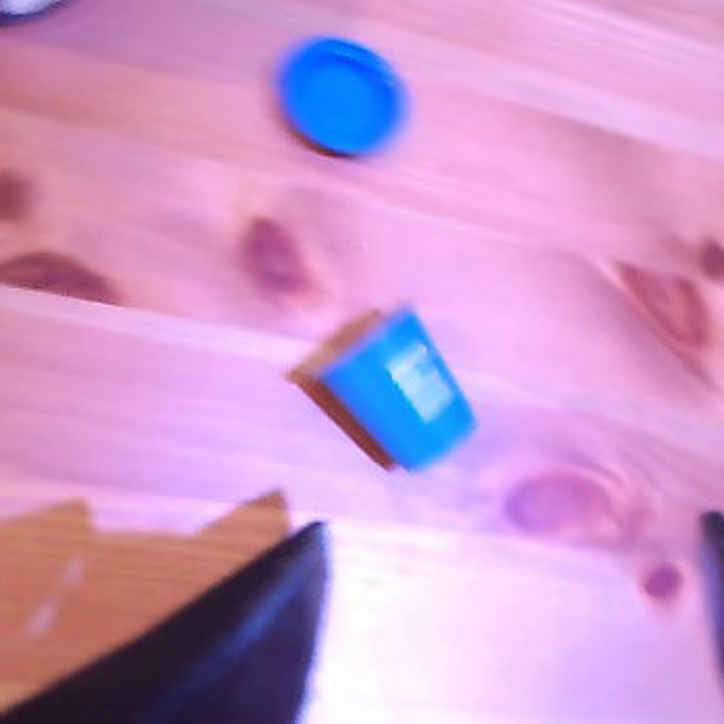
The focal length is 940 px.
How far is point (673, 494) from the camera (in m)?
0.293
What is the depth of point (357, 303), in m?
0.269
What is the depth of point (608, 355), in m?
0.296
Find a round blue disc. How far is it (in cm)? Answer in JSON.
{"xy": [345, 100], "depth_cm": 28.1}
